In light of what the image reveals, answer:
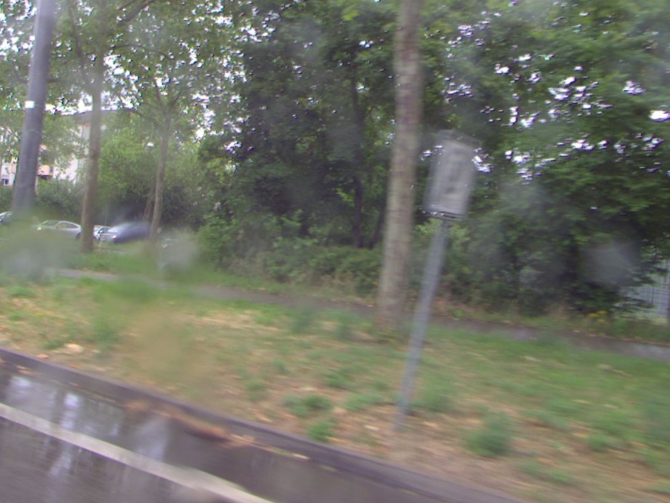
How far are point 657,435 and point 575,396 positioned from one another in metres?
1.31

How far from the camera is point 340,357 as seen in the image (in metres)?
8.20

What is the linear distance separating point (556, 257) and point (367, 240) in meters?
8.21

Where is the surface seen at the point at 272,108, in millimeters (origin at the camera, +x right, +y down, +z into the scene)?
(-1764, -3826, 19578)

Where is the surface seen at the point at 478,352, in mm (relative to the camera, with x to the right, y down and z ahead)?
(1791, 1233, 9221)

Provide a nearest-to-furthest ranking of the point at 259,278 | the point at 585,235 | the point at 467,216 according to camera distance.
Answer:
the point at 467,216
the point at 585,235
the point at 259,278

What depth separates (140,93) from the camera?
3011 cm

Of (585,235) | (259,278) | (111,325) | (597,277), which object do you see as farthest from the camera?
(259,278)

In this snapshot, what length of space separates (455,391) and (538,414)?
2.45ft

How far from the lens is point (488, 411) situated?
22.0ft

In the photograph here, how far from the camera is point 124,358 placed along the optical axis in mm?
7634

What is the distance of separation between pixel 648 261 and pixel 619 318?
1388mm

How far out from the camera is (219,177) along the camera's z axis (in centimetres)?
3645

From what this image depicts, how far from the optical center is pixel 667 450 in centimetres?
621

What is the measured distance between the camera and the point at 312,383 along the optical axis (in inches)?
282

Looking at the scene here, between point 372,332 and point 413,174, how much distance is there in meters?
1.97

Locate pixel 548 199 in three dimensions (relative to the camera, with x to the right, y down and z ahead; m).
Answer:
(4.36, -1.03, 15.15)

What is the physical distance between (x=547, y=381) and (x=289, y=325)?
342 cm

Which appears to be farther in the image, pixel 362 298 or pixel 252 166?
pixel 252 166

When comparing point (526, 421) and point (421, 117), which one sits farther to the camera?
point (421, 117)

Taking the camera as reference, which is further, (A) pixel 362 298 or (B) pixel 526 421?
(A) pixel 362 298

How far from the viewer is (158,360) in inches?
297

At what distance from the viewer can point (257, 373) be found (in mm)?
7302
